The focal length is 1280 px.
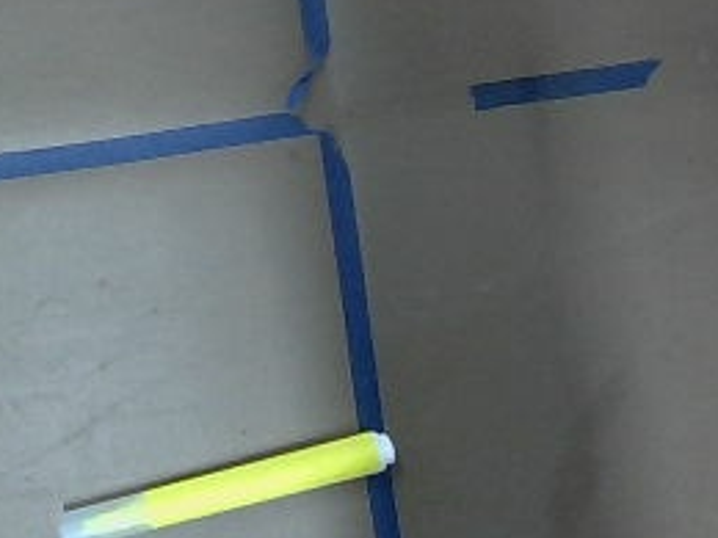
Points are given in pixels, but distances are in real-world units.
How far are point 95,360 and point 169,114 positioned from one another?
0.329ft

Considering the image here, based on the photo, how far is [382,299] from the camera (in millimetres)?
504

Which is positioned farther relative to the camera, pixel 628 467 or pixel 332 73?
pixel 628 467

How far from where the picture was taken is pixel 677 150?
50.3 centimetres

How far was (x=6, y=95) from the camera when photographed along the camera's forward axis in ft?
1.566

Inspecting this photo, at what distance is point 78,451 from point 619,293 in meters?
0.221

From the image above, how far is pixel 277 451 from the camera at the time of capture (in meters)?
0.512

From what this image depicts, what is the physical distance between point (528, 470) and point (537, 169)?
121 mm

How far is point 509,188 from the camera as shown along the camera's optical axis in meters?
0.500

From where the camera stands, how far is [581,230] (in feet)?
1.660

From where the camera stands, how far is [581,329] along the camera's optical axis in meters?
0.514

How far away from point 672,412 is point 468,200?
119 millimetres

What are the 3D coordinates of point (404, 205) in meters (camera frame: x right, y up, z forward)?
(0.018, 0.025, 0.498)

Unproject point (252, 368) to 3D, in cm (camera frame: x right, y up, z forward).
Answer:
(-4.2, -3.9, 50.5)

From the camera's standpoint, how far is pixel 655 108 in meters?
0.499

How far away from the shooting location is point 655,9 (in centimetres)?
49.2

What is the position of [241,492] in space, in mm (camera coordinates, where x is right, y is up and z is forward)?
(-46, -86, 505)

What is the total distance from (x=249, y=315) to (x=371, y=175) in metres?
0.073
